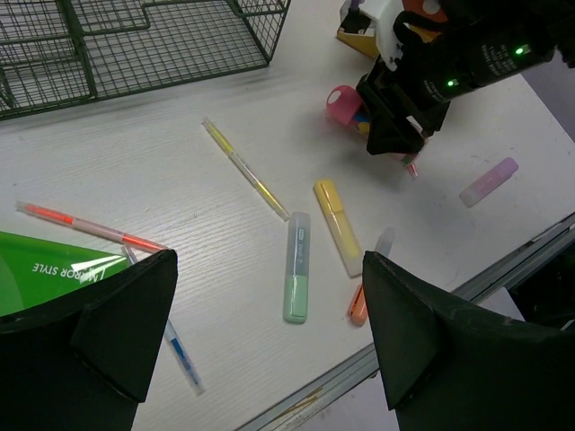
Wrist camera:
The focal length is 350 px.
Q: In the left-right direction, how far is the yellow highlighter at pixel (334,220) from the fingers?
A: Right: 6.6 centimeters.
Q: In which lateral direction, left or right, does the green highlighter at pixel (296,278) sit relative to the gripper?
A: Right.
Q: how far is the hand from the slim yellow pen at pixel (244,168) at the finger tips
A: 27.0 centimeters.
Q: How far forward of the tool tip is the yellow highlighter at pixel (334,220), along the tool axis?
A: 17.3 centimeters.
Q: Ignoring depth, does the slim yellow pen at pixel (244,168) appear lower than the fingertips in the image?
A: No.
